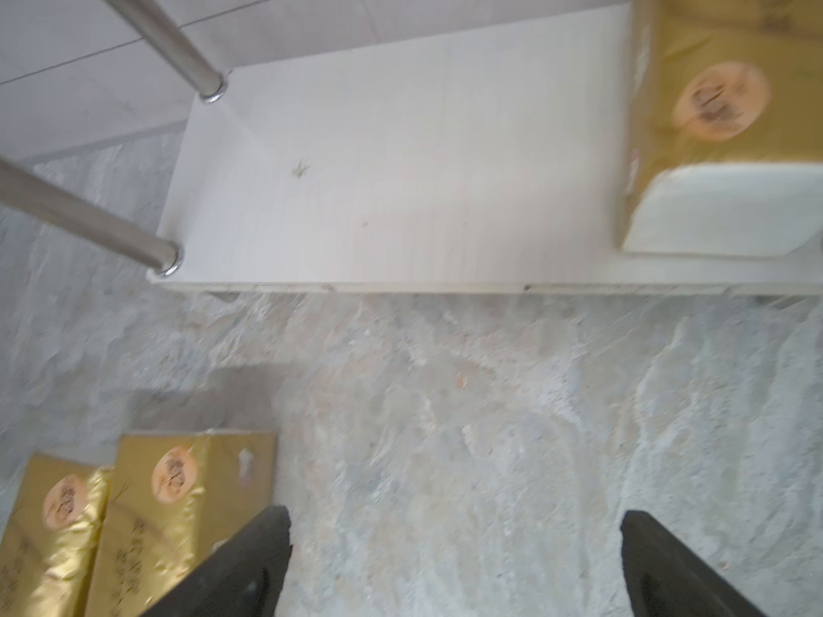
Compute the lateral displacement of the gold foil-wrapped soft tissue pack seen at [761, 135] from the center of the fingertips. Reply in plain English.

119 millimeters right, roughly.

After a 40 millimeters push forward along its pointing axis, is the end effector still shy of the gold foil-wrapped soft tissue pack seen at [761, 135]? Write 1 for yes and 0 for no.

1

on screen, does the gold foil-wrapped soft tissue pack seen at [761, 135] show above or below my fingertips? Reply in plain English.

In the picture, the gold foil-wrapped soft tissue pack seen at [761, 135] is above the fingertips.

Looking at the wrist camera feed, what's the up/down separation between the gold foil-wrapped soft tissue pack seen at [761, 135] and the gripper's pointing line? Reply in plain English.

Should be 89 millimeters up.

